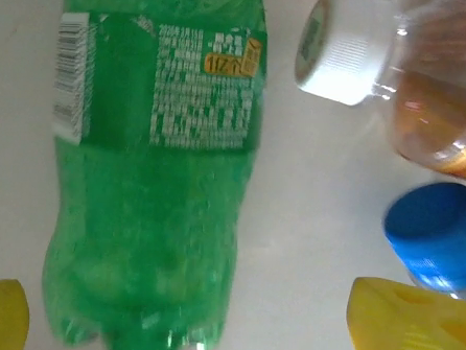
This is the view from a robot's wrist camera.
Comparing distances from the fingertips to the white-capped amber bottle at [462, 96] and to the green bottle at [160, 159], the shorter one belongs to the green bottle.
